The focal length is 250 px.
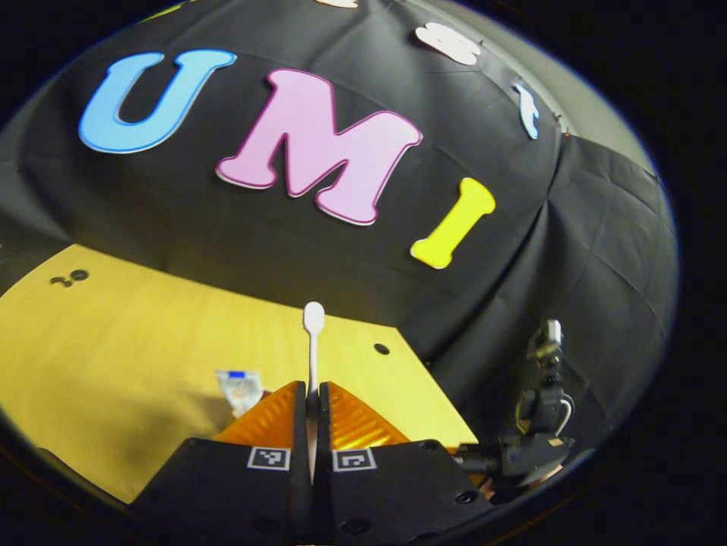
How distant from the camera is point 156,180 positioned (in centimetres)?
30.7

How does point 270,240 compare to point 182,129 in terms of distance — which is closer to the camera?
point 182,129

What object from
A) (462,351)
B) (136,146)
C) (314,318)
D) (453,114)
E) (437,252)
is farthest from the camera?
(462,351)

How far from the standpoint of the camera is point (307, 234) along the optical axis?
1.649 feet

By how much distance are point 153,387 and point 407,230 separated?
0.62 metres

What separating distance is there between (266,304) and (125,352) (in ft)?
1.24

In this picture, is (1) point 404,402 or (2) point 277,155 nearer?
(2) point 277,155

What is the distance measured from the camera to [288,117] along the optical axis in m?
0.34

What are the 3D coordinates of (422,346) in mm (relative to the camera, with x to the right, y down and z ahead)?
(233, 309, 870)

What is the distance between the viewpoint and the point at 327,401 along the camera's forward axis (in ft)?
0.36

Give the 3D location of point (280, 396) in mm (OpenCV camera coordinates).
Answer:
(-40, 74, 106)

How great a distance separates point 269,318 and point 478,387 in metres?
0.84

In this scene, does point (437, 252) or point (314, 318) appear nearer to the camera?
point (314, 318)

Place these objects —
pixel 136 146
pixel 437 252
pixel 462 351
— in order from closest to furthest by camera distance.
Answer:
pixel 136 146
pixel 437 252
pixel 462 351

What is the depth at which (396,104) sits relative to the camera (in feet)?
1.24

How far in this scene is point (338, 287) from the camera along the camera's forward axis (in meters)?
0.60

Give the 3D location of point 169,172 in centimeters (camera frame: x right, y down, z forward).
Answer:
(-35.4, -22.7, 31.2)

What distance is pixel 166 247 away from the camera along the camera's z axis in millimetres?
407

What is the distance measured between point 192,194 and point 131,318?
1.011 feet

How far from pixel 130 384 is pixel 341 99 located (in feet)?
2.16

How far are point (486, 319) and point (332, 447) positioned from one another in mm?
888

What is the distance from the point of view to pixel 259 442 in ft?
0.21

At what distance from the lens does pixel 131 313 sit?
0.30 m
